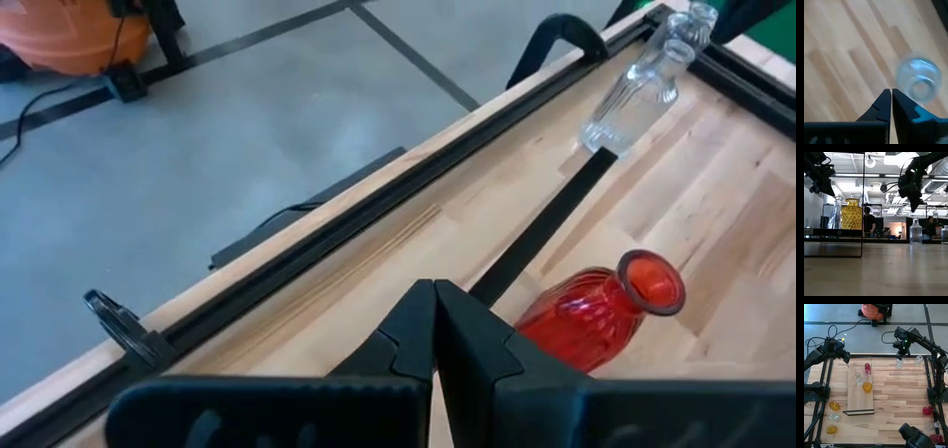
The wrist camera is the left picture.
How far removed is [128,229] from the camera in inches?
48.27

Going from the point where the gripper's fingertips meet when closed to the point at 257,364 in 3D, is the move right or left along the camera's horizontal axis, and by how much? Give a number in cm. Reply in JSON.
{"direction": "left", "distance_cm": 11.6}

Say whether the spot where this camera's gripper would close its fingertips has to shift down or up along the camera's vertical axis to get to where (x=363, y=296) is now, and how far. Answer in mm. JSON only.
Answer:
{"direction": "down", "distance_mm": 38}

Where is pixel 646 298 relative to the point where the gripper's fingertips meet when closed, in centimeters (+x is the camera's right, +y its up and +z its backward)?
(11.4, -1.6, -9.2)

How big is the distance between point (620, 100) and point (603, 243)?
0.15 meters

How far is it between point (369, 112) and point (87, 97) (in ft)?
3.35

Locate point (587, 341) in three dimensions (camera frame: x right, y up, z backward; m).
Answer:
(0.112, -0.068, -0.240)

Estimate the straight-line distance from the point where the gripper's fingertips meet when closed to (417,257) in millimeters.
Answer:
255

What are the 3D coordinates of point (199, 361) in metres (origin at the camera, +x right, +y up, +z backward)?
(-0.147, -0.098, -0.294)

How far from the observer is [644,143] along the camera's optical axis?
0.49 m

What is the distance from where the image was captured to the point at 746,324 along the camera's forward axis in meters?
0.38

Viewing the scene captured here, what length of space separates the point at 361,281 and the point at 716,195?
0.43m

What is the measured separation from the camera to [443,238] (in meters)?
0.38

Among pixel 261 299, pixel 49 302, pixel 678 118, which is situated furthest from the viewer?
pixel 49 302

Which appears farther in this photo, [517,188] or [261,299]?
[517,188]

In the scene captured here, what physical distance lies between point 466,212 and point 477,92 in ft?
4.96

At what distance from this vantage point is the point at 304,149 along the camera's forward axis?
1.47m

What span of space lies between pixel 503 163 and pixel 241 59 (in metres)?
1.57

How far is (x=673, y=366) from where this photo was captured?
35.1cm

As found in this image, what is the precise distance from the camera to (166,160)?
1361 millimetres

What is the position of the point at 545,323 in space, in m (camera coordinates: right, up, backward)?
(0.095, -0.062, -0.263)

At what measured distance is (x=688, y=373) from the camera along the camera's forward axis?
349mm

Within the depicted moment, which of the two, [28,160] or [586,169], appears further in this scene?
[28,160]

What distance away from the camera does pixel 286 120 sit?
5.009ft

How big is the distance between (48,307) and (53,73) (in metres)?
0.93

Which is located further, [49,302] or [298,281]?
[49,302]

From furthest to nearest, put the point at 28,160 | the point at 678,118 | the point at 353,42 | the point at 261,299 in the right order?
the point at 353,42
the point at 28,160
the point at 678,118
the point at 261,299
